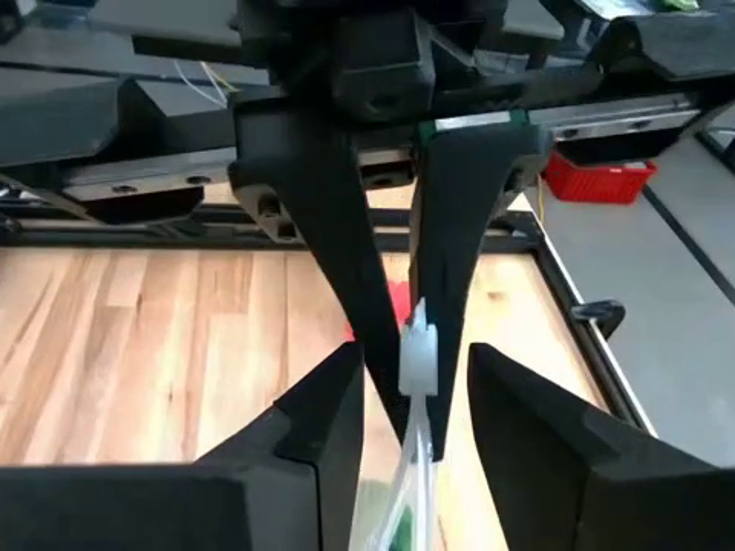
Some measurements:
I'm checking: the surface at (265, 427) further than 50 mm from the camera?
yes
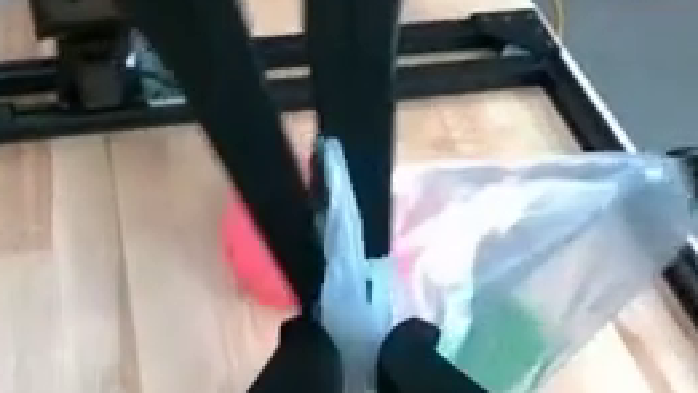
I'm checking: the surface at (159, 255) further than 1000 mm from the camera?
no
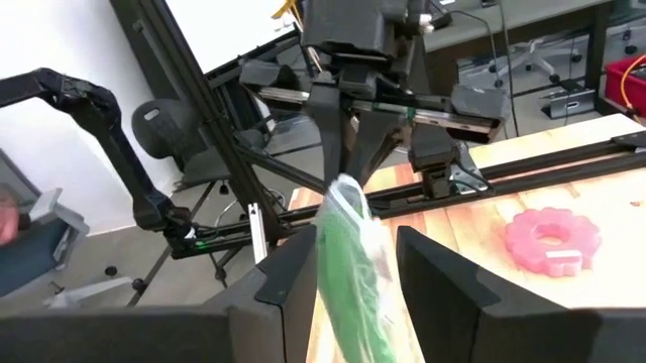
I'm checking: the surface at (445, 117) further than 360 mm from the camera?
no
